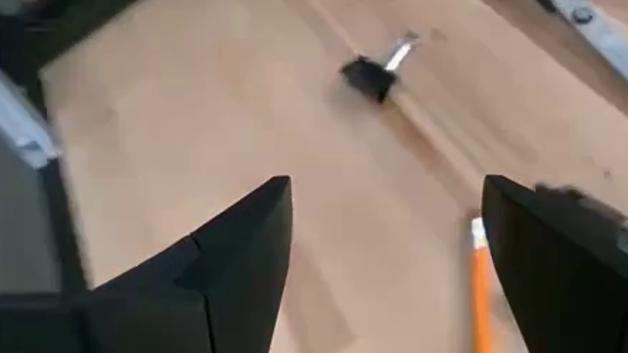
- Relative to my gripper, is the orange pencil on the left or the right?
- Right
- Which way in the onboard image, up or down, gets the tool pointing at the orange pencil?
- Down
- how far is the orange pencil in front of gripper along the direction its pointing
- 6.7 cm
